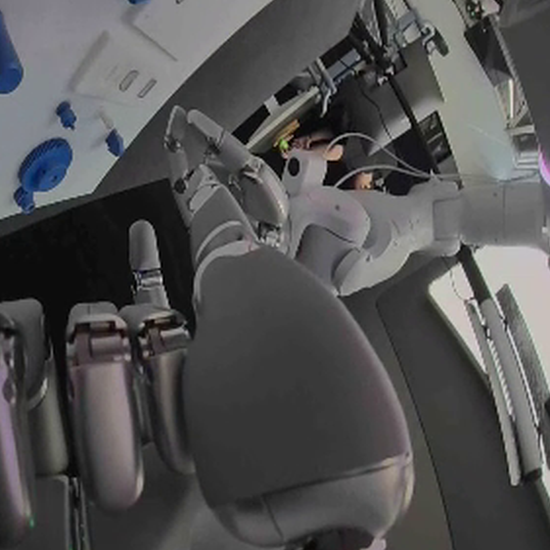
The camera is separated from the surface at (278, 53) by 454 millimeters.
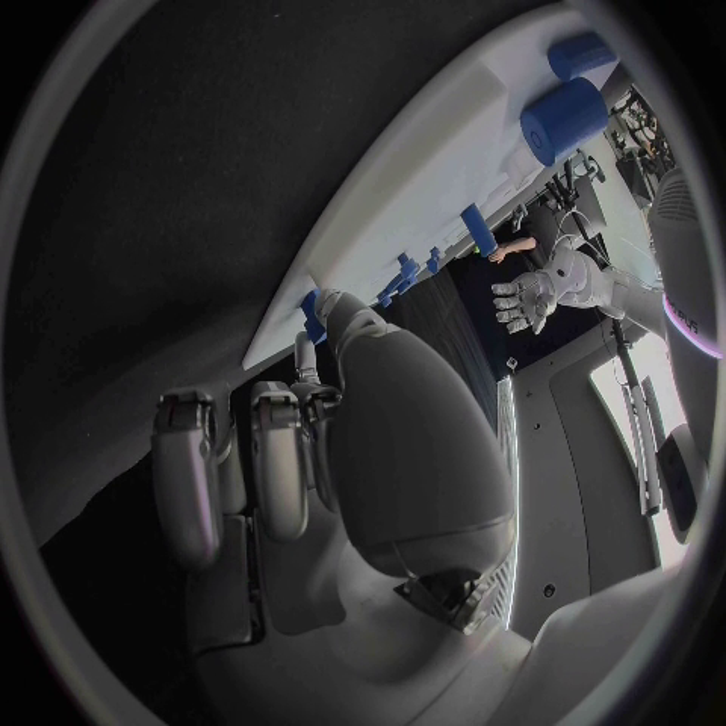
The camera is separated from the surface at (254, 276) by 89 millimeters.
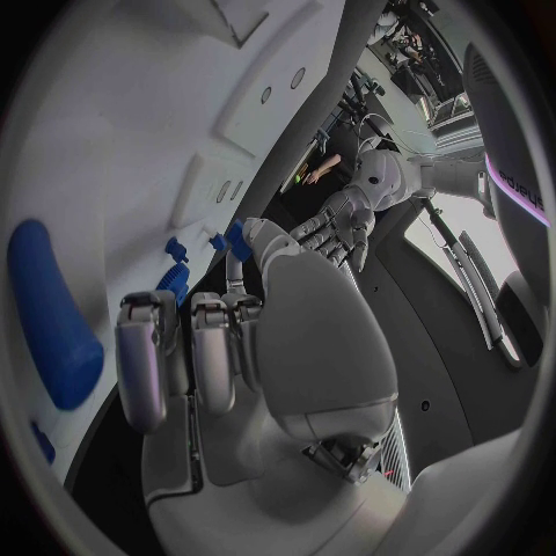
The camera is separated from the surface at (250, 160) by 176 millimeters.
